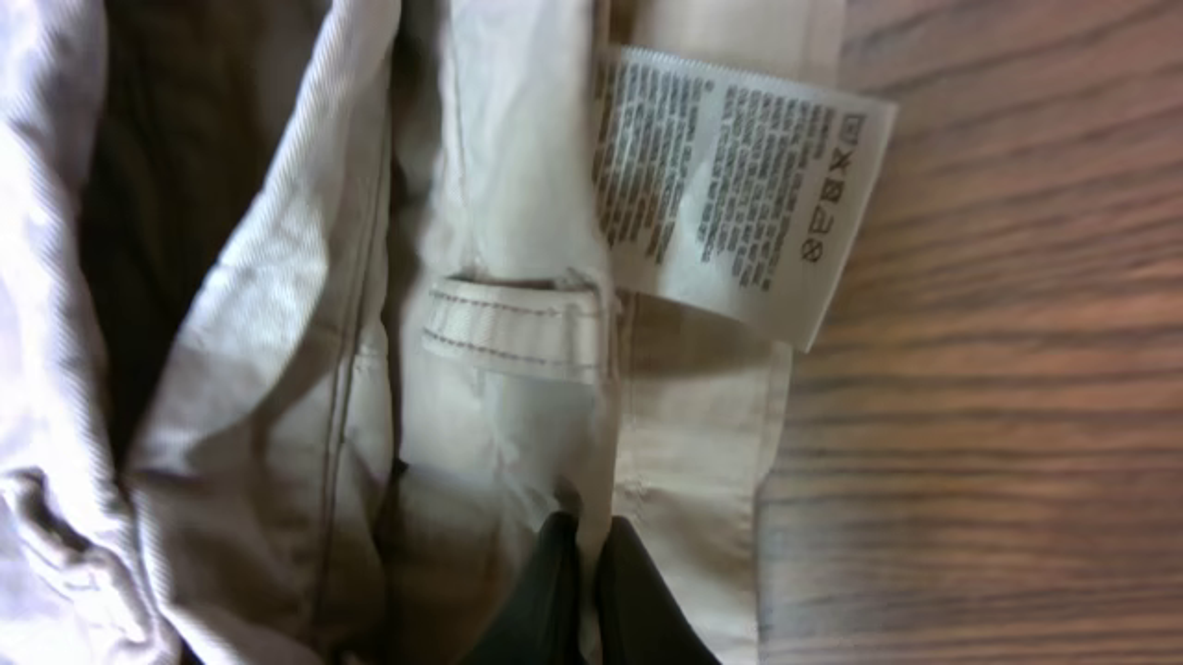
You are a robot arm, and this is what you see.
The small white label has a width of 6 cm.
The distance between the lens and the small white label is 13 cm.
